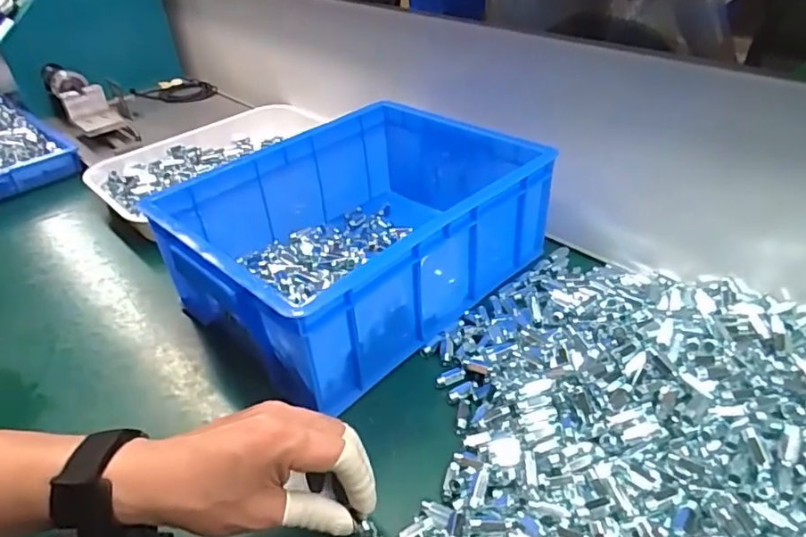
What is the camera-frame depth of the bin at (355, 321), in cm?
58.8
